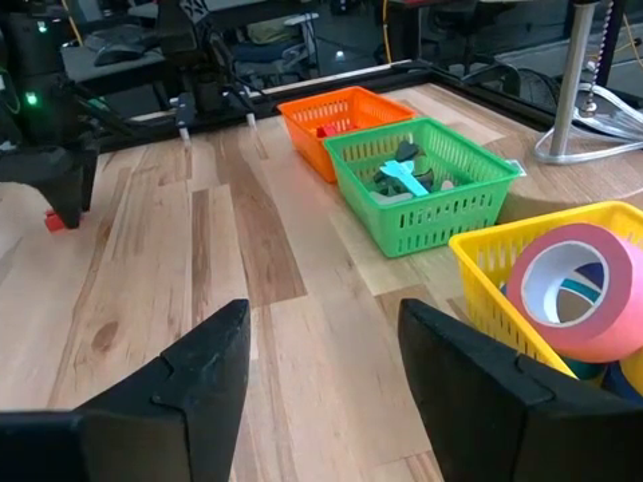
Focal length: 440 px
How far back from the lens is the tape roll at pixel (583, 291), in cm?
=> 24.6 cm
I'm wondering how far the tape roll at pixel (583, 291) is from pixel (513, 322). Report lengths in cm.
=> 6.8 cm
how far is it pixel (513, 403) to pixel (294, 300)
Report lengths in cm.
=> 26.4 cm
Estimate the true distance between pixel (174, 55) and pixel (496, 458). Report lengths in cm.
=> 66.5 cm
Need depth of pixel (513, 403) from the camera. Report lengths in cm.
=> 6.3 cm
How much extra depth does pixel (366, 26) have over pixel (294, 300), in cm?
=> 346.8 cm
Let me know the depth of pixel (513, 322). Report lengths in cm.
=> 20.6 cm
